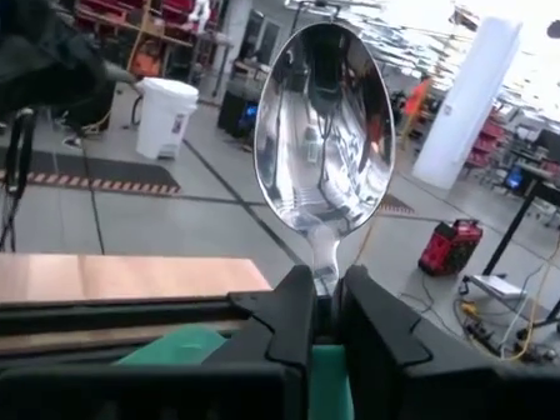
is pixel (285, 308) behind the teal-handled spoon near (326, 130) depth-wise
No
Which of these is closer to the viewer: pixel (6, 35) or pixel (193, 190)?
Pixel (6, 35)
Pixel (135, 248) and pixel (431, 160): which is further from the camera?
Pixel (431, 160)
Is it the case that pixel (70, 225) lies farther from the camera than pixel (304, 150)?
Yes
